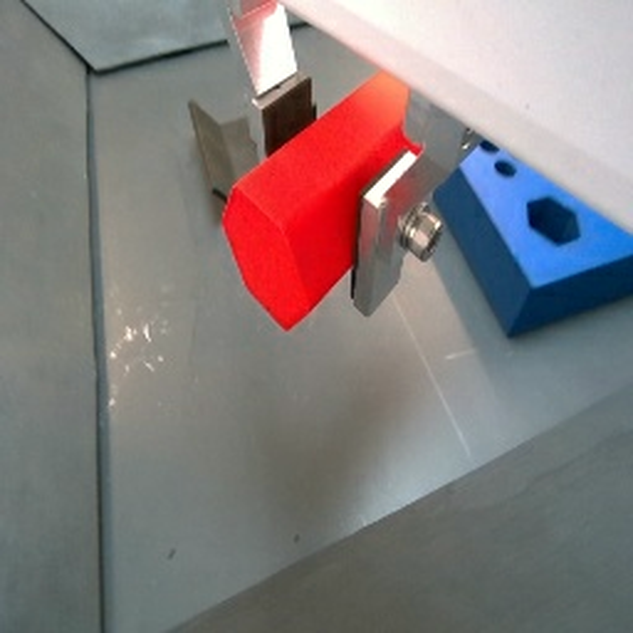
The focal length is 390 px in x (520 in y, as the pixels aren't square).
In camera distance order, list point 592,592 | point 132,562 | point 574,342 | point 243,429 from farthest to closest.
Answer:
1. point 574,342
2. point 243,429
3. point 132,562
4. point 592,592

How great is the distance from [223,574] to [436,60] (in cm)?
24.7

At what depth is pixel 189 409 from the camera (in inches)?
11.56

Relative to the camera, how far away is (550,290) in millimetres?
286

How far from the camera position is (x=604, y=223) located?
1.000 ft

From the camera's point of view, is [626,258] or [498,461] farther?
[626,258]

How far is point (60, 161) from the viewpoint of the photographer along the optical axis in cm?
39.0

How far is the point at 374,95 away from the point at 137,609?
25.2cm

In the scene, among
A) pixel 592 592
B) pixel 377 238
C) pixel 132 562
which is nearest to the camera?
pixel 377 238

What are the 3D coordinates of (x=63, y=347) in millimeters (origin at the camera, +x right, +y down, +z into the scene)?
(-187, 18, 291)

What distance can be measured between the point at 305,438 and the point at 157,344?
139 millimetres

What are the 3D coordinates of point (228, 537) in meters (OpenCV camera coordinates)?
(-0.053, 0.109, 0.252)

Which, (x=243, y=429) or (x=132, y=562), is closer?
(x=132, y=562)

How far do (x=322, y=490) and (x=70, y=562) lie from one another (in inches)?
6.19

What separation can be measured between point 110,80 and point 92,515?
17.43 inches

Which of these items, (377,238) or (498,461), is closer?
(377,238)

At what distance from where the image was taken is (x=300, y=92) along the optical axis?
0.14 m

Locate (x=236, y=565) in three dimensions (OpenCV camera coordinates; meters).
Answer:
(-0.047, 0.119, 0.244)

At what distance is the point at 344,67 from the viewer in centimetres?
51.4

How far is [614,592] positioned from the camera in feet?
0.51

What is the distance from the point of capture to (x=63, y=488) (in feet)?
0.80

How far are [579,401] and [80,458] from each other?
1.192 ft

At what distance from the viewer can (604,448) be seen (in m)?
0.23
